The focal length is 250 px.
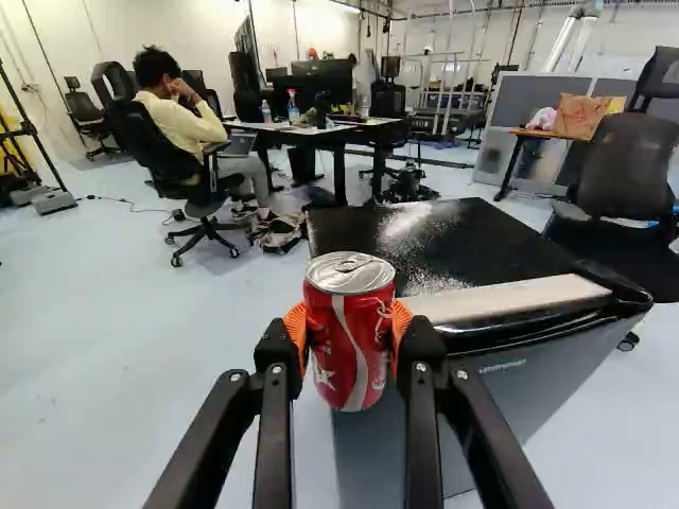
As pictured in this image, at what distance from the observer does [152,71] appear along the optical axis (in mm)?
1217

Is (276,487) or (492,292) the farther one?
(492,292)

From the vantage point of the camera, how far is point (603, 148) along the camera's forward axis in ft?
3.641

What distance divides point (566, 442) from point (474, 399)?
1.236 m

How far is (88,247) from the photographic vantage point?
202.5 centimetres

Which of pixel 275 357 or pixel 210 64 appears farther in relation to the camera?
pixel 210 64

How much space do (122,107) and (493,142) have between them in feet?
11.597

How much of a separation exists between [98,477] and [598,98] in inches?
147.91

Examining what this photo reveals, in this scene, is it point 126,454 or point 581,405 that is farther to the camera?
point 581,405

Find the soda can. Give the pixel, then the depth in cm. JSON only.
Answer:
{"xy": [347, 351], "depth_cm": 15.9}

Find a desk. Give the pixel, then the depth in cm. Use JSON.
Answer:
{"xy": [309, 134], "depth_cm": 173.4}

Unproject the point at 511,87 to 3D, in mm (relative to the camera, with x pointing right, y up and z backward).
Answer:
(1754, 1924, -2689)

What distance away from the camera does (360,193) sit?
302.7 centimetres

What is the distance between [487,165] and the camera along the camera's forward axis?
326.2 centimetres

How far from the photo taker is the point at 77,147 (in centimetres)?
442.9

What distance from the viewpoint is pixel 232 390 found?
0.113m

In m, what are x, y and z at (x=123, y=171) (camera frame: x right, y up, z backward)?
(-3.667, 1.530, -4.029)

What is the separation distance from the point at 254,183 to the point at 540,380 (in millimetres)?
2114

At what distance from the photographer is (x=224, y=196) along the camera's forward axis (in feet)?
5.711
